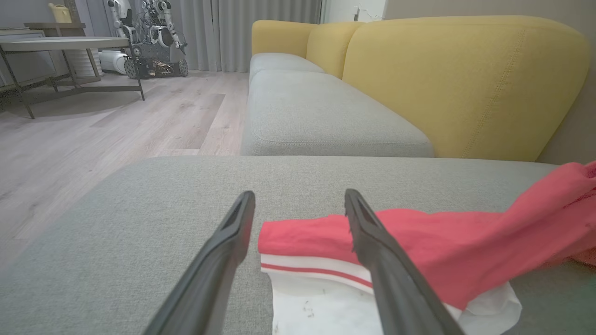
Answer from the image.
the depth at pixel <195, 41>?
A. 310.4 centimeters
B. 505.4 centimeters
A
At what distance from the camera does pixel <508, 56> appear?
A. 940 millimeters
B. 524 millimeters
B
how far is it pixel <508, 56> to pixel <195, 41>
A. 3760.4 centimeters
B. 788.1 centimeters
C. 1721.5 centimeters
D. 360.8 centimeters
D
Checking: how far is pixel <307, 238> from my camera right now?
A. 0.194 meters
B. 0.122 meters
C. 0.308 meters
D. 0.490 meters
A
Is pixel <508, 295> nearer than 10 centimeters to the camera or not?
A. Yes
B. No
B
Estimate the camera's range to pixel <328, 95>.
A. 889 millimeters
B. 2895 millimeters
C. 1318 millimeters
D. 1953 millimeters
A
